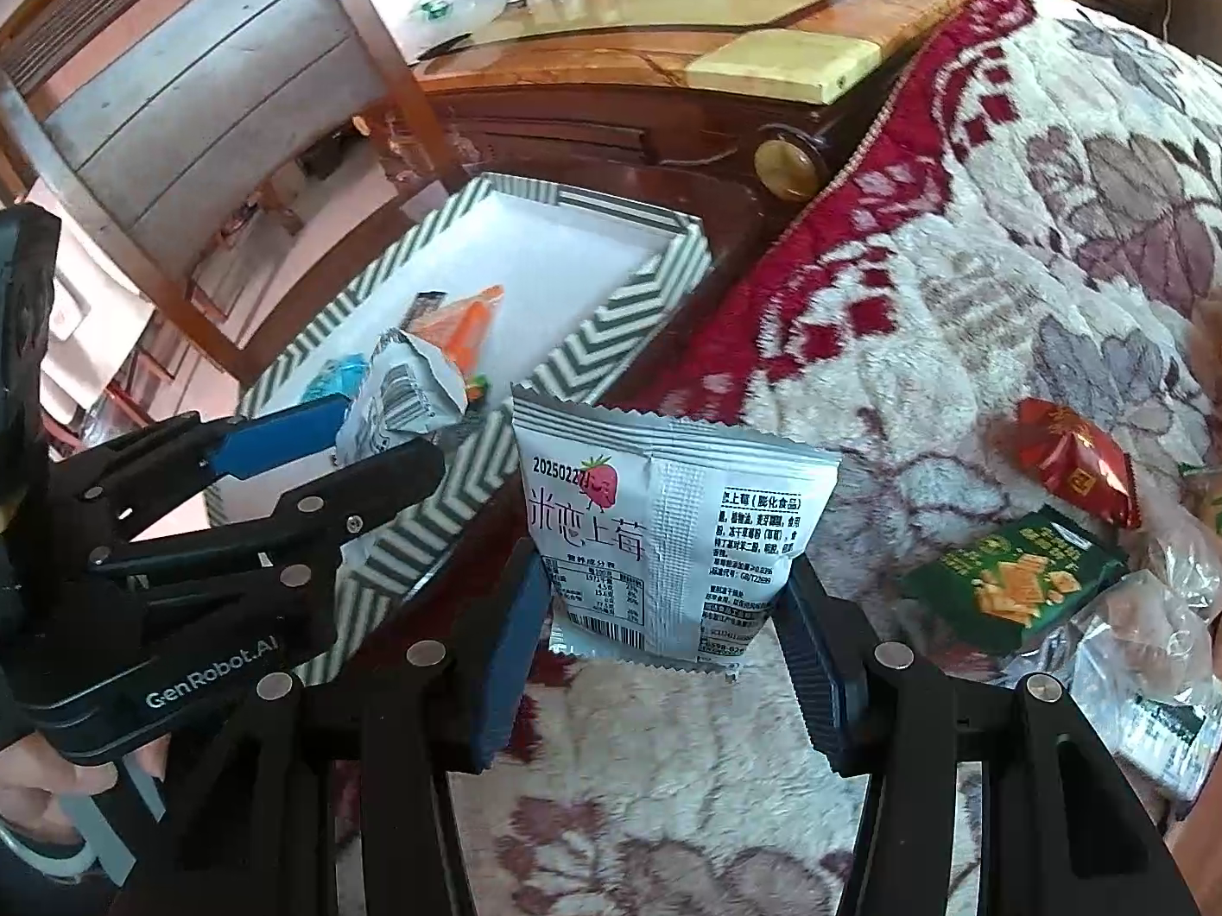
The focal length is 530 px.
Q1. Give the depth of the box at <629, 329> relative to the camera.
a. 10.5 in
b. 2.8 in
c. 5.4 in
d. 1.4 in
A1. a

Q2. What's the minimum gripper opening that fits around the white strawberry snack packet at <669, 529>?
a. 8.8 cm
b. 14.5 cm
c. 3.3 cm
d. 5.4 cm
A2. d

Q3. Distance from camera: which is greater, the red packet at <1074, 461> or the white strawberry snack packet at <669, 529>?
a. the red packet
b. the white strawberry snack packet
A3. a

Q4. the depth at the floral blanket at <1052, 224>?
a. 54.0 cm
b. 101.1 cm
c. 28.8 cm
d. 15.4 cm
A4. c

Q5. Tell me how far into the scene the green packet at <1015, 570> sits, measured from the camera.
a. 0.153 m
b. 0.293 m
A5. a

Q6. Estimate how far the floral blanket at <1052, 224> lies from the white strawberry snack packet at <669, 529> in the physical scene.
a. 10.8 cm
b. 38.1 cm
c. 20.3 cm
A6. b

